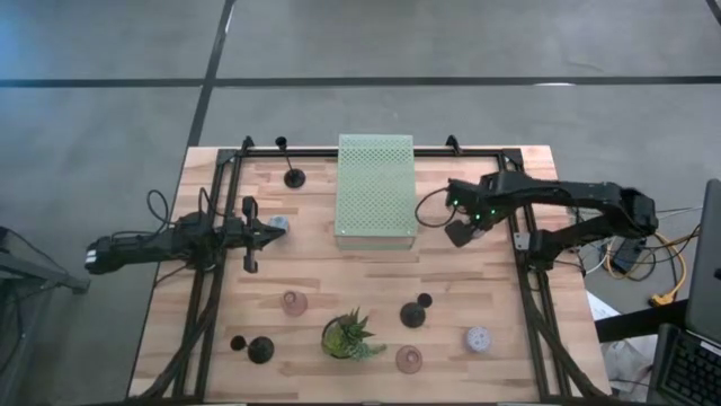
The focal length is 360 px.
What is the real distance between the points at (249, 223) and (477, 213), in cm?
55.2
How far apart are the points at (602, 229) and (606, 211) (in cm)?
8.9
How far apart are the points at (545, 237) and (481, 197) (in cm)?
25.7
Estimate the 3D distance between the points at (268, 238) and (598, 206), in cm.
70.5
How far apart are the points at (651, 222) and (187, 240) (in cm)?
95.9
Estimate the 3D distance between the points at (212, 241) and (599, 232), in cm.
86.6
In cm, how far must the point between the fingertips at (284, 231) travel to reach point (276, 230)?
2.0
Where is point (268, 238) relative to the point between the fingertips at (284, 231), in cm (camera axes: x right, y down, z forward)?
-3.4, 1.5, -1.9
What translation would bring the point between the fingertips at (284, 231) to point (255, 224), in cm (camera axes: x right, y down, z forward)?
-6.6, -1.8, -2.5
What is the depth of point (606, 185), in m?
0.669
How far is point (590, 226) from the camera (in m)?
0.777
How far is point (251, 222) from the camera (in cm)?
89.1
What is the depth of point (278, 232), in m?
0.885
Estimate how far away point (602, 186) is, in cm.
67.2
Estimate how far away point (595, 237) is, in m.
0.777
